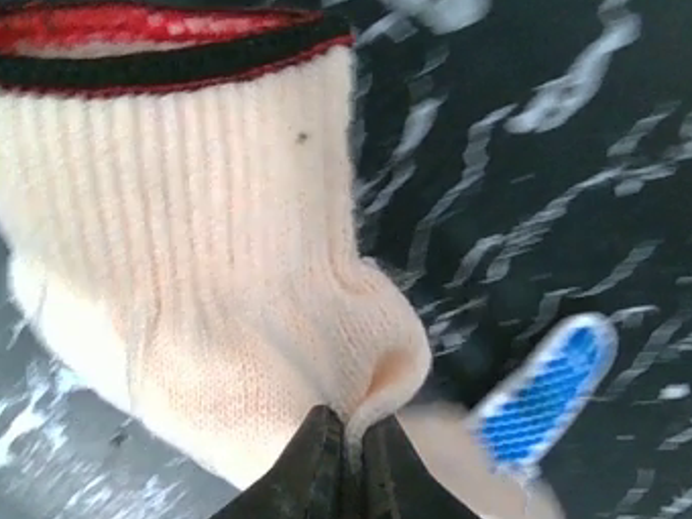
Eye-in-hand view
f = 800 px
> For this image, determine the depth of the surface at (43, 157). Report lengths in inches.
Close to 5.7 inches.
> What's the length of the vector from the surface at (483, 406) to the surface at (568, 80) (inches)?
About 4.6 inches apart.
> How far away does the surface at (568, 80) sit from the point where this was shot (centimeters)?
The camera is 27.7 centimeters from the surface at (568, 80).
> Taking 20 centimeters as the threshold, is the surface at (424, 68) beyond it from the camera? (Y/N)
Y
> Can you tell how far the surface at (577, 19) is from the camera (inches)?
Its depth is about 10.8 inches.
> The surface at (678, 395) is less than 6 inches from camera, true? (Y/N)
N
